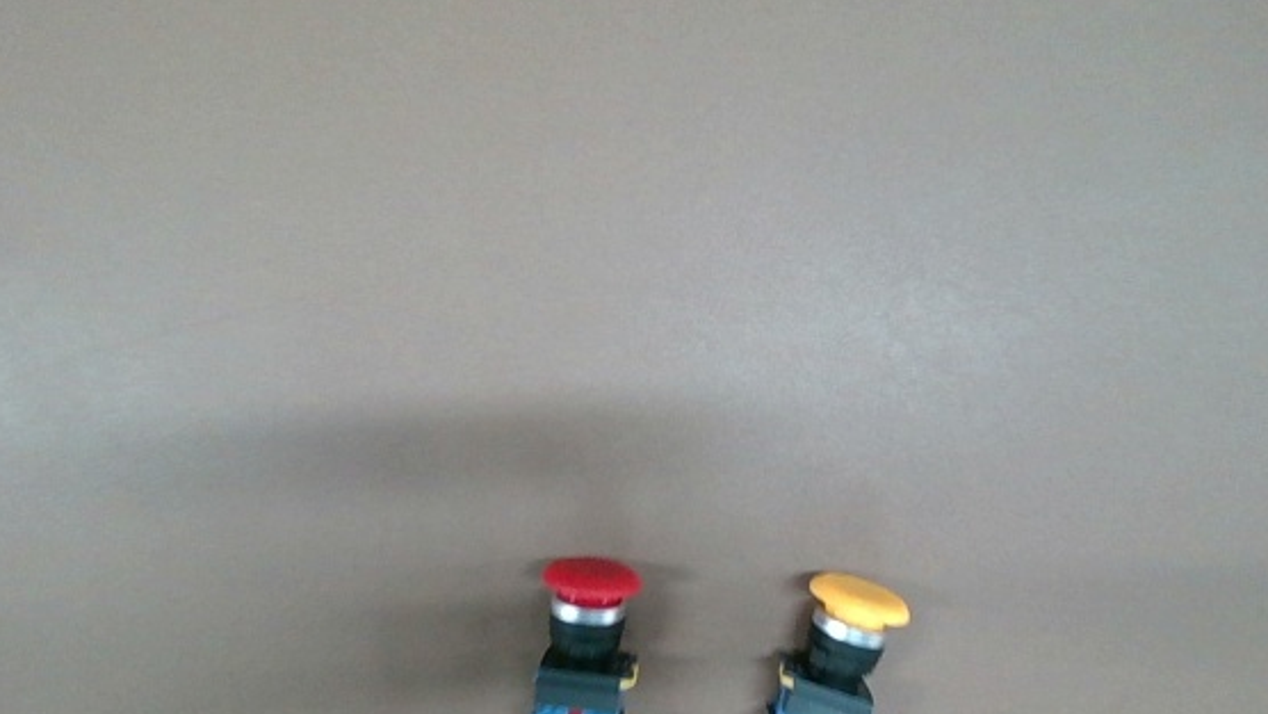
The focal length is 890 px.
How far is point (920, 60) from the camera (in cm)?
33.1
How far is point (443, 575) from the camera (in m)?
0.361
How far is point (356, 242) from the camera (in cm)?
34.7
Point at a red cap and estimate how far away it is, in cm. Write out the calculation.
Location: (584, 582)
Endpoints: (546, 582), (639, 582)
Size in pixels = 639 − 546 = 93 px
True size ≈ 3.6 cm
Distance = focal length × true size ÷ size in pixels = 890 × 3.6 ÷ 93 = 34.5 cm
